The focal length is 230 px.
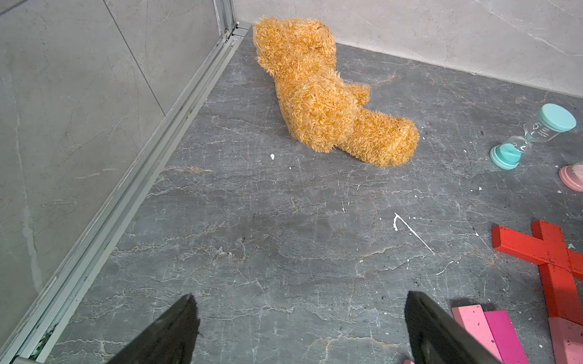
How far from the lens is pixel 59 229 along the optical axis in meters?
0.315

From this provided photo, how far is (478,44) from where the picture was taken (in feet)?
1.530

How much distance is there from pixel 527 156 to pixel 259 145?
460 millimetres

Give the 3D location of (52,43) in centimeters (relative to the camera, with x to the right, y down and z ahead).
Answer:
(-25.4, -13.8, 25.8)

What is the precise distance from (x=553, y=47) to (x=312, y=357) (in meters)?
0.692

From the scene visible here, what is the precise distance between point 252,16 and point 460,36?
1.502 ft

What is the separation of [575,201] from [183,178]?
1.976ft

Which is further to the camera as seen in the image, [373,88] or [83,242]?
[373,88]

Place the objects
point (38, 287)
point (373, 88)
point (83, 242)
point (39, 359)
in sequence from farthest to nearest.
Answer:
point (373, 88) → point (83, 242) → point (38, 287) → point (39, 359)

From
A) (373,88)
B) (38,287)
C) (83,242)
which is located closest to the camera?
(38,287)

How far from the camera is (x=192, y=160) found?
354 millimetres

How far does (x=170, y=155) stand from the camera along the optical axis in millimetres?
357

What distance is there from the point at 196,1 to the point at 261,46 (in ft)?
0.906

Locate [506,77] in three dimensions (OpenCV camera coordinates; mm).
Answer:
(492, -224, 498)

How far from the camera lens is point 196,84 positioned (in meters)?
0.492

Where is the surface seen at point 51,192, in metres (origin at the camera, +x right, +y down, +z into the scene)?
(-0.288, 0.012, 0.294)

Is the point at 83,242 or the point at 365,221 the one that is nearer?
the point at 365,221

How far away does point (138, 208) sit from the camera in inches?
12.49

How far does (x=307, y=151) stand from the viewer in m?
0.368

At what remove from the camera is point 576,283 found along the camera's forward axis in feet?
0.917

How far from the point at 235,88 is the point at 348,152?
238mm

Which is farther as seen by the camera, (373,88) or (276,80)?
(373,88)

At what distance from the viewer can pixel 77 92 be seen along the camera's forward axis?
29.4 centimetres
